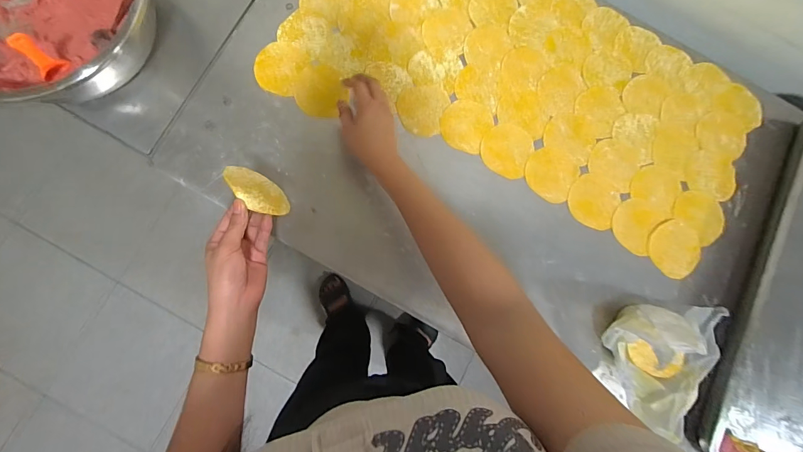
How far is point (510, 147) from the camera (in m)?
0.59
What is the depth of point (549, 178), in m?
0.59
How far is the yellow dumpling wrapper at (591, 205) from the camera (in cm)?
58.6
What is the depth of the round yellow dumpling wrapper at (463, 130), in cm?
59.8
